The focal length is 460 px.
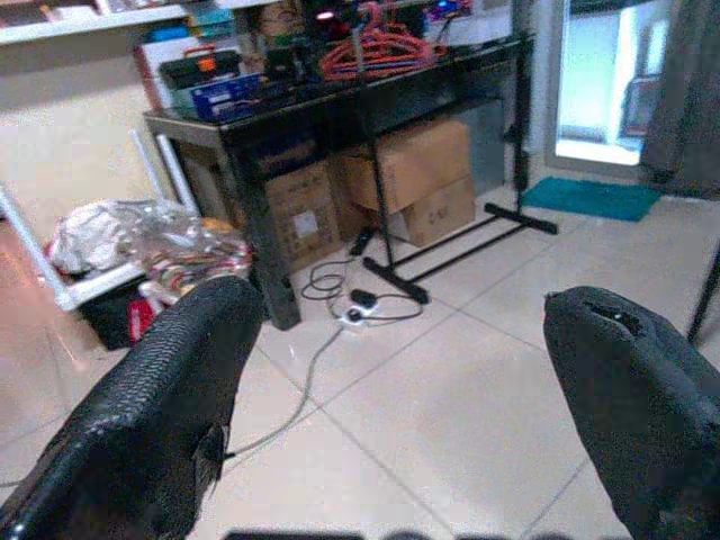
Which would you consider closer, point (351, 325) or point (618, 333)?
point (618, 333)

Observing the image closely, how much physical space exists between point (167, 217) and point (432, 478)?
1.062m

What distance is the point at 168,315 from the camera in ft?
0.260

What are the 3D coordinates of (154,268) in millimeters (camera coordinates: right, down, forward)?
(-597, 2, 1299)

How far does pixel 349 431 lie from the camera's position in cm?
113.8

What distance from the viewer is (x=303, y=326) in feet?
4.990

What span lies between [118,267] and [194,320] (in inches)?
64.44

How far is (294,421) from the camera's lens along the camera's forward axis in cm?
118.9

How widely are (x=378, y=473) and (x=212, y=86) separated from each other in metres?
1.258

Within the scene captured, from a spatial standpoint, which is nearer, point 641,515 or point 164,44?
point 641,515

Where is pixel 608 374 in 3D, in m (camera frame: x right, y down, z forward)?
(0.041, 0.018, 0.079)

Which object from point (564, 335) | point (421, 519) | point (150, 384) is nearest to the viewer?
point (150, 384)

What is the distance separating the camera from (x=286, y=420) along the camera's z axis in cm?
119.7

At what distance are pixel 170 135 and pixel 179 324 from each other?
5.257 feet

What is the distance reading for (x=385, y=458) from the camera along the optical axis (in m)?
1.059

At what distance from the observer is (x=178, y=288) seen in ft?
4.252

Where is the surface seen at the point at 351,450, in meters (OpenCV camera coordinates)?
(-0.035, 0.433, 1.090)

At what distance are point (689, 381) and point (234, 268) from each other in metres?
1.346

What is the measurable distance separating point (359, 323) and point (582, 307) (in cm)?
138.9

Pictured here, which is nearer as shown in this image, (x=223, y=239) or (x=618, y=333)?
(x=618, y=333)

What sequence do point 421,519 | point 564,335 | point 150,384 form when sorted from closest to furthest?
1. point 150,384
2. point 564,335
3. point 421,519

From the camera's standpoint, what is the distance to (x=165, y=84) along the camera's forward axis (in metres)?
1.564

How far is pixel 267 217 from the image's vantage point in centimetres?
136.3
